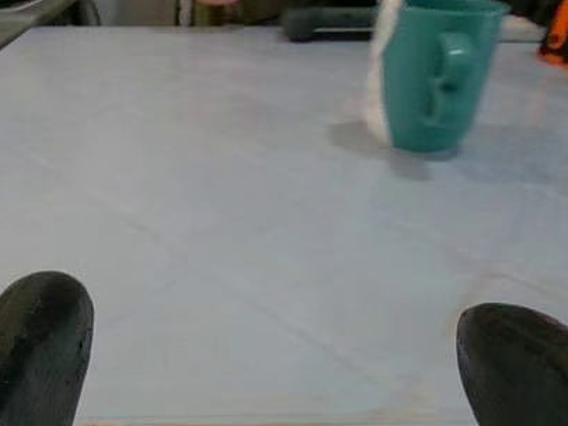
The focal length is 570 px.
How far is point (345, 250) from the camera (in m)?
0.275
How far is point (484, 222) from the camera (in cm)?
30.5
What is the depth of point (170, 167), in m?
0.355
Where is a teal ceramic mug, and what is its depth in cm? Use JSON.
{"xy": [434, 42], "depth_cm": 32.2}
